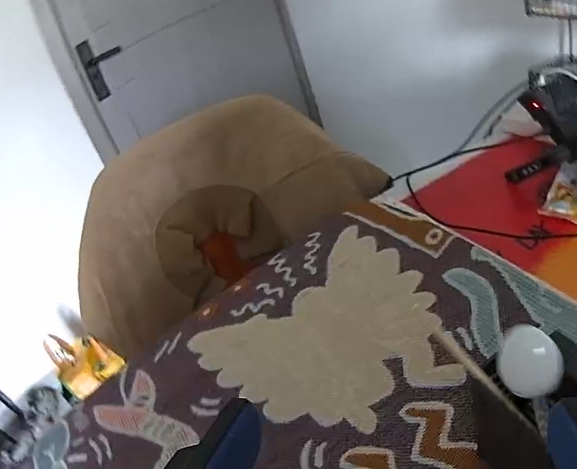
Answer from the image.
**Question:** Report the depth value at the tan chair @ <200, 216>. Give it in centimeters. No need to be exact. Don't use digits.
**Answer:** seventy-two centimetres

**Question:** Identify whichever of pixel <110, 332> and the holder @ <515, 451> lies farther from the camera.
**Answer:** pixel <110, 332>

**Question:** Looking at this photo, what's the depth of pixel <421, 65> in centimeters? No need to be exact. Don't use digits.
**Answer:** one hundred ten centimetres

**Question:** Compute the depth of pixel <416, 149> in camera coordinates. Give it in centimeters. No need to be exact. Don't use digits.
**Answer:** one hundred thirty-four centimetres

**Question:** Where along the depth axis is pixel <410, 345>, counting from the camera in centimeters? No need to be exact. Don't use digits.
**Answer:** forty centimetres

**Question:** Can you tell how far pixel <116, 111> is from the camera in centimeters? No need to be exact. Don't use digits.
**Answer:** one hundred forty-nine centimetres

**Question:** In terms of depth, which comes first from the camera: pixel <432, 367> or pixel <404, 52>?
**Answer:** pixel <432, 367>

